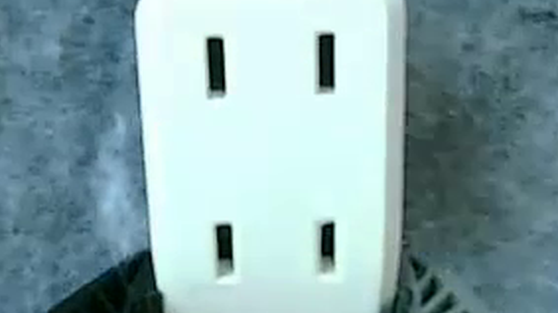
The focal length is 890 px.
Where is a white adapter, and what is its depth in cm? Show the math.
Pixel: (273, 67)
Opposite edges: (146, 181), (401, 181)
Size in the image = 401 - 146 = 255 px
Actual size ≈ 3.2 cm
Distance = focal length · actual size / size in the image = 890 · 3.2 / 255 = 11.2 cm
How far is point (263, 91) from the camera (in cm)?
10.6
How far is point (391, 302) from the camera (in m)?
0.117
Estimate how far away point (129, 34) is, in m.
0.134
